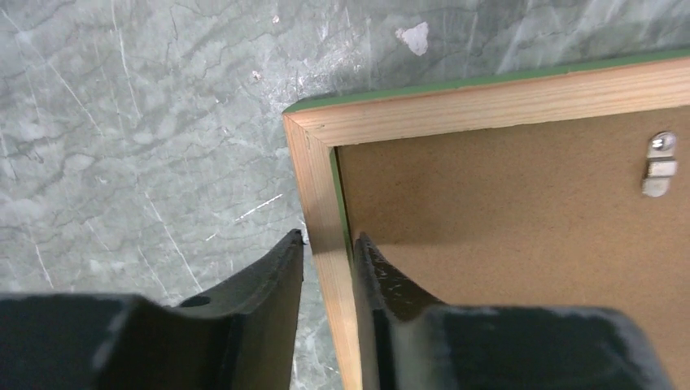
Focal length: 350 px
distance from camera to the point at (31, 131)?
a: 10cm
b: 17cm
b
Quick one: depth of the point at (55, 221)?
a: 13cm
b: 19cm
b
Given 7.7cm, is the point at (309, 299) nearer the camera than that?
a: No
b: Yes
a
